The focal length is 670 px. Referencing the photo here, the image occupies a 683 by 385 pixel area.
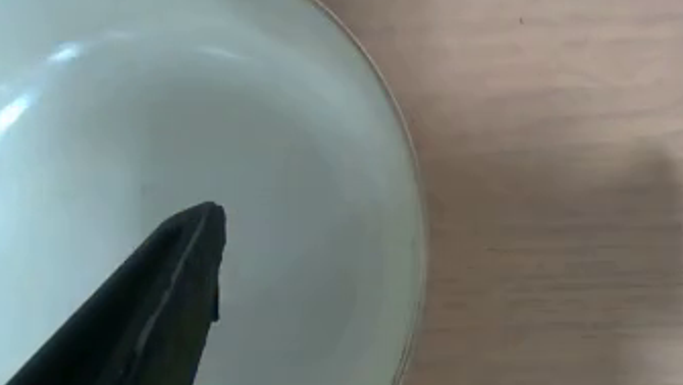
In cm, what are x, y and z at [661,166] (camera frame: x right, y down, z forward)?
(7.3, -0.6, 14.4)

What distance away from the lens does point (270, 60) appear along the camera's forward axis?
0.160 m

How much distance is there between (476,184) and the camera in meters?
0.154

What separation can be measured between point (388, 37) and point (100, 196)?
82 millimetres

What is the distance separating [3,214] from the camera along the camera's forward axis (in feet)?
0.589

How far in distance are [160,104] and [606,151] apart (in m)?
0.107

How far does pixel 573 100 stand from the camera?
15.4 cm

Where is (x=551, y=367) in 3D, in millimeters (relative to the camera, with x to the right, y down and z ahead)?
(45, 38, 137)

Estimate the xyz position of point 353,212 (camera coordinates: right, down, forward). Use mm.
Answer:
(3, 5, 156)

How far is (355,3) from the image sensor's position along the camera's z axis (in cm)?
17.7

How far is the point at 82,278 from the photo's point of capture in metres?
0.172

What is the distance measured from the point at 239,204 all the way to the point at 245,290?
0.020 m

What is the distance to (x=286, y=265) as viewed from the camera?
158 mm

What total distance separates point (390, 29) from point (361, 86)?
0.096ft

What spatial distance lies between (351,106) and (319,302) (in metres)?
0.045

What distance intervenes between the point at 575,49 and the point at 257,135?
79mm

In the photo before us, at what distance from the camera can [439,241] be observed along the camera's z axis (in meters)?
0.152

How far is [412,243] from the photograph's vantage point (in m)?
0.145
